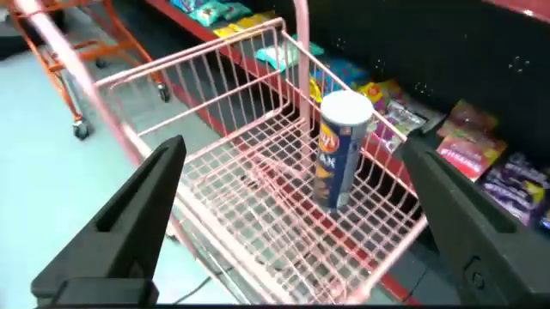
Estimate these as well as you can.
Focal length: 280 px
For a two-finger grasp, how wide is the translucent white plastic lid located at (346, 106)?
66 millimeters
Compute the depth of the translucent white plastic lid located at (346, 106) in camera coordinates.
359 millimeters
